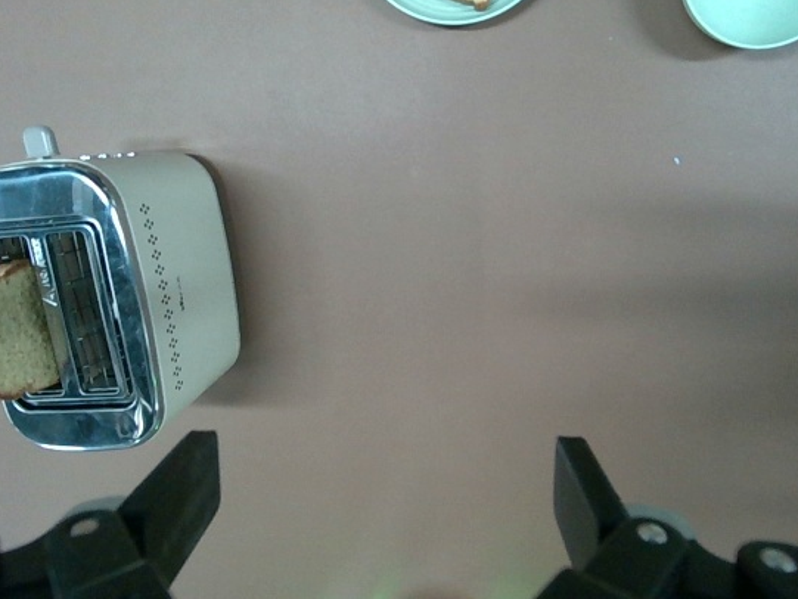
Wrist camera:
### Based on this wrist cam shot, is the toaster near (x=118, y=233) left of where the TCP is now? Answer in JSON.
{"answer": true}

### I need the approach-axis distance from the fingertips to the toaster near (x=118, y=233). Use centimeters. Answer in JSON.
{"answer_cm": 29.1}

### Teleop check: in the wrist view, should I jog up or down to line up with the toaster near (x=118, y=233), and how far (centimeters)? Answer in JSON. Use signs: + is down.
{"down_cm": -5.1}

